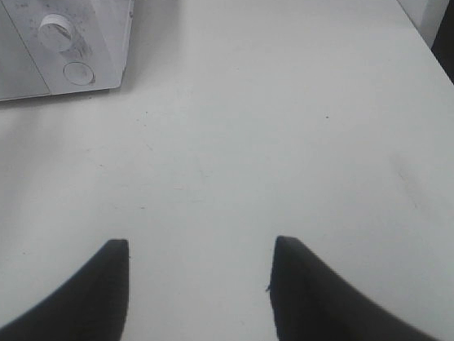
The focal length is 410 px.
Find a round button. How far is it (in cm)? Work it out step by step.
Position in the image: (57, 32)
Endpoints: (51, 49), (62, 15)
Span in pixels = √((62 - 51)² + (49 - 15)²) = 36 px
Real span ≈ 3.9 cm
Depth = focal length · real span / span in pixels = 410 · 3.9 / 36 = 44.4 cm
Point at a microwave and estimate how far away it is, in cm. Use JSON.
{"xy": [17, 38], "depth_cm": 46.7}
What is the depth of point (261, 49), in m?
0.571
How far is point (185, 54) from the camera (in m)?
0.584
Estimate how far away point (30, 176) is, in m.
0.471
